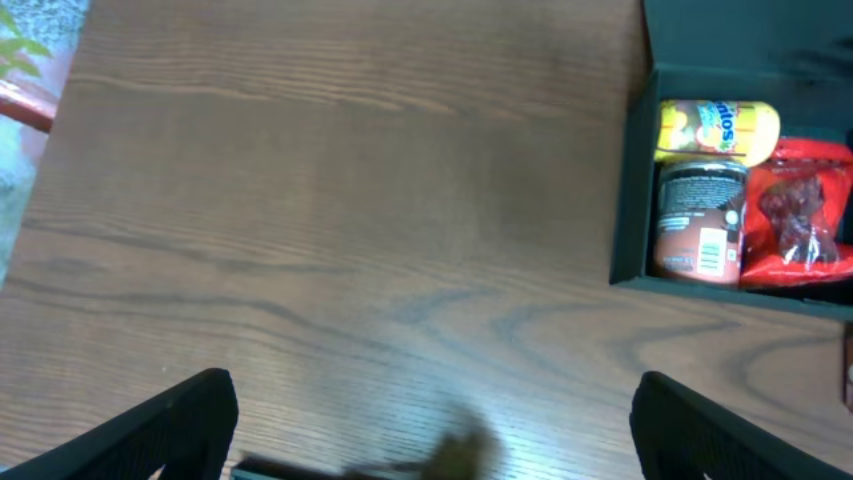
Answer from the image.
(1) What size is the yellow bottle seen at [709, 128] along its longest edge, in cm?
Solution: That's around 9.4 cm.
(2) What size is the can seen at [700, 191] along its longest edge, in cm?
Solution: That's around 10.0 cm.
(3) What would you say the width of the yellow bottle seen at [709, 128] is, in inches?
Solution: Roughly 1.9 in.
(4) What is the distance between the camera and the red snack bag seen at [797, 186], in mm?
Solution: Close to 361 mm.
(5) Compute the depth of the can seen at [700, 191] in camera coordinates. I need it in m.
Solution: It's about 0.348 m away.
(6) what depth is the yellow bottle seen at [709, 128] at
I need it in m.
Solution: 0.364 m.
